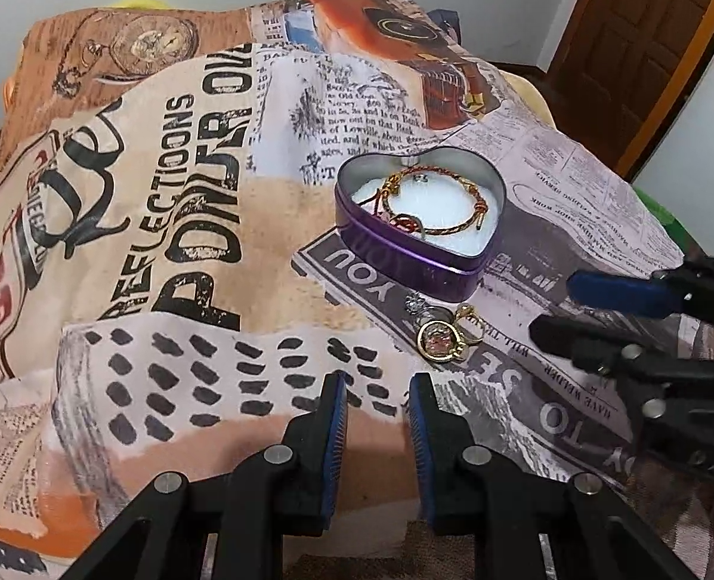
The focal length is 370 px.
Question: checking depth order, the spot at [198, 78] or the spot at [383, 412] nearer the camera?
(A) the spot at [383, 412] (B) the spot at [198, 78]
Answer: A

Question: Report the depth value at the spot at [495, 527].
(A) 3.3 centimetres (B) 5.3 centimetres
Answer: B

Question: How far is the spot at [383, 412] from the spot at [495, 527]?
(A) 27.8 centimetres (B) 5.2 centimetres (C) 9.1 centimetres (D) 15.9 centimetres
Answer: C

